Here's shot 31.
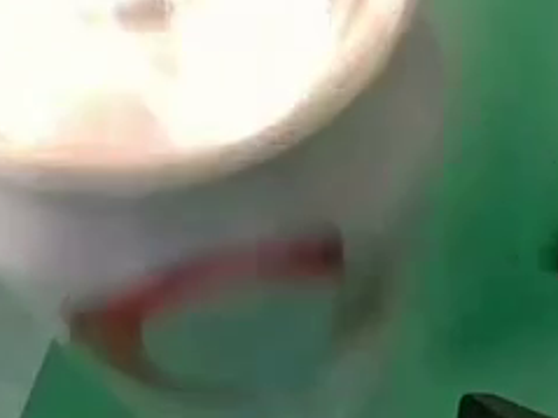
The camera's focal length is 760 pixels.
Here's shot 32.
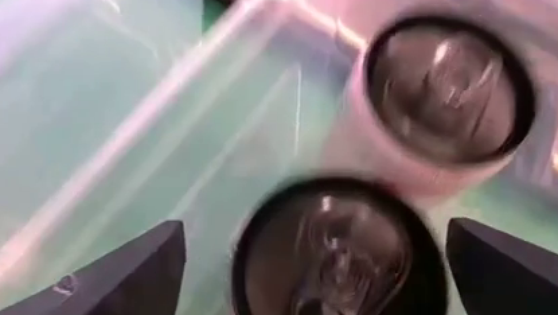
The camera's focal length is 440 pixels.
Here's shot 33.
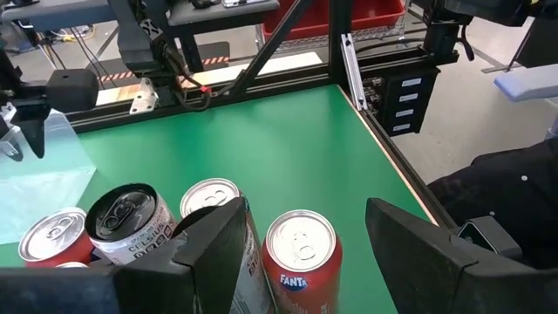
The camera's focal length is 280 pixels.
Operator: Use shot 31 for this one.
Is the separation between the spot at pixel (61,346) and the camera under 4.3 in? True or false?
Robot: False.
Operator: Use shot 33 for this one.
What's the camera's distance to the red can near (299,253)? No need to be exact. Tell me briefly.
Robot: Roughly 8 in from the viewpoint.
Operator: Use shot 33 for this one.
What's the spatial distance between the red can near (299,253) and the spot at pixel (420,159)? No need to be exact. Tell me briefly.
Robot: roughly 63 in
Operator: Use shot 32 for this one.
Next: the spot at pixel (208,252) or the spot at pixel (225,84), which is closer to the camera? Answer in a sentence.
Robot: It's the spot at pixel (208,252).
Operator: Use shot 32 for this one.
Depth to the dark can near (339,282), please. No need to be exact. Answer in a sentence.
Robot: It's about 4 in away.
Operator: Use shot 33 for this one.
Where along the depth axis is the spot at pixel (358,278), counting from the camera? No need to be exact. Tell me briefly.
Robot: 12 in, roughly.
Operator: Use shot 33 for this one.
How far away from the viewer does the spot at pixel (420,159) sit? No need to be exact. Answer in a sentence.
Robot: I'd say 63 in.
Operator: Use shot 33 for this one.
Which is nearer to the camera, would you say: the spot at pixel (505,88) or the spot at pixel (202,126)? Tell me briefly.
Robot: Closer: the spot at pixel (202,126)
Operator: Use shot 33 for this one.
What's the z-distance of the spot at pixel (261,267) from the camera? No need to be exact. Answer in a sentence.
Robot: It's about 9 in away.
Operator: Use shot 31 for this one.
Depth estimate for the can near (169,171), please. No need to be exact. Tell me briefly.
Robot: Depth: 3 in.
